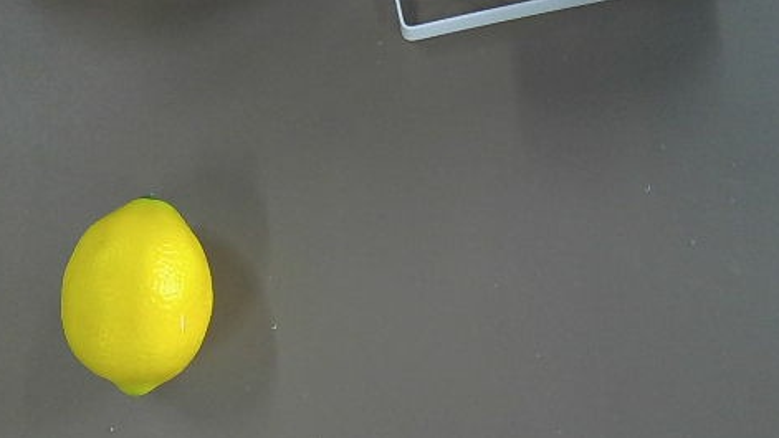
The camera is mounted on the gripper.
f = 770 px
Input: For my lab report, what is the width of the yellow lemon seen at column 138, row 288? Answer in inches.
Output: 2.8 in
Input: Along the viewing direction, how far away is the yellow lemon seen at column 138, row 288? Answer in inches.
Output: 13.2 in
